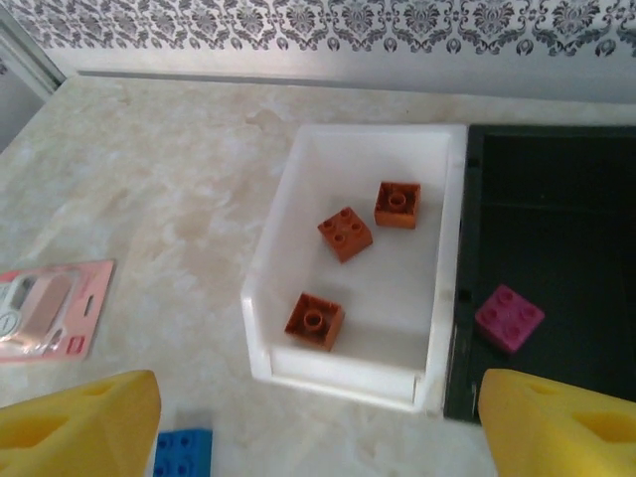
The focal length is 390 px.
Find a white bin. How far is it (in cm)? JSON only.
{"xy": [413, 275], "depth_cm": 29.8}
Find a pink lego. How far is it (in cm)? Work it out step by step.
Location: (507, 318)
Edge pixels: (489, 340), (524, 298)
Size in the image = sqrt((524 - 489)**2 + (340 - 298)**2) = 55 px
True size ~ 3.5 cm
Distance = focal length * true size / size in the image = 390 * 3.5 / 55 = 24.8 cm
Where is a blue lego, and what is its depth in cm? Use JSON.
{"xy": [184, 451], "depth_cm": 25.5}
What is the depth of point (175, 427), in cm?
28.4
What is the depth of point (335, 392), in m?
0.242
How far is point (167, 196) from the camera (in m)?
0.406
